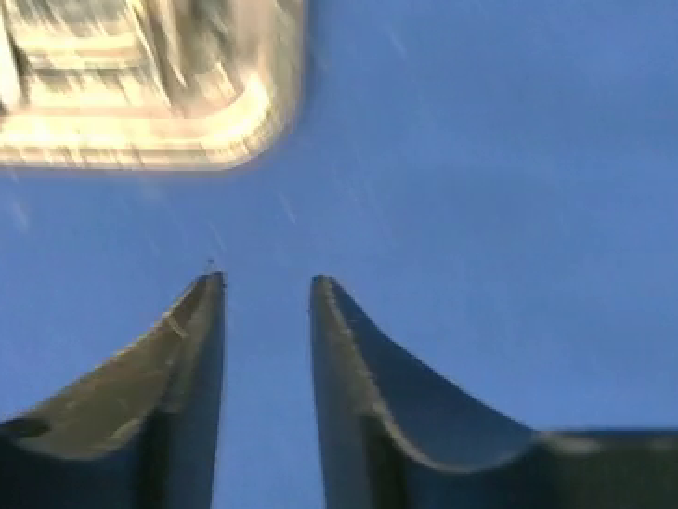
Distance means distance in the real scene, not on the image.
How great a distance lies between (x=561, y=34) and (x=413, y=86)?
4.5 centimetres

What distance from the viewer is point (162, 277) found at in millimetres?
247

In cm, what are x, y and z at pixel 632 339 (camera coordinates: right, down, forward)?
(9.5, 2.7, 24.9)

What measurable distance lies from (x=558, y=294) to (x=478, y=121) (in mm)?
63

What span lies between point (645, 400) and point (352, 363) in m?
0.19

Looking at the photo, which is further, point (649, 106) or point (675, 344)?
point (675, 344)

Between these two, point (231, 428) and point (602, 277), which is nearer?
point (602, 277)

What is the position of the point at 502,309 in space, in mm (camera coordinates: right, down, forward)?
(53, 18, 247)

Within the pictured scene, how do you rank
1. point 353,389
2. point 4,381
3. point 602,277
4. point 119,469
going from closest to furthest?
point 119,469, point 353,389, point 602,277, point 4,381

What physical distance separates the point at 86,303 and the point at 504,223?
144 millimetres

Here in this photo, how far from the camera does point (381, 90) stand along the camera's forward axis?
0.22m

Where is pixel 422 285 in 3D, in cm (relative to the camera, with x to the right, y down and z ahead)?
(2.7, 1.0, 24.5)

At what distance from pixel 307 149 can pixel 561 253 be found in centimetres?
8.7

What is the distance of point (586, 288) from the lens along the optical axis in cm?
24.3

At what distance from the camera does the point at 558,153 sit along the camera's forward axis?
0.23 metres

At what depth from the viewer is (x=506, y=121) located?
223 mm

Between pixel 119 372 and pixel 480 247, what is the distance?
16.5cm

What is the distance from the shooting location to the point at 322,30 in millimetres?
214

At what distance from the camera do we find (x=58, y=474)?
1.65 inches

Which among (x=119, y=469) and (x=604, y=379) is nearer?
(x=119, y=469)

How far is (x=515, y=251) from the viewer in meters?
0.24

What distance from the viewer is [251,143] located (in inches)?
8.98

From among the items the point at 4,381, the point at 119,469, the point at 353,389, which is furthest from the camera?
the point at 4,381
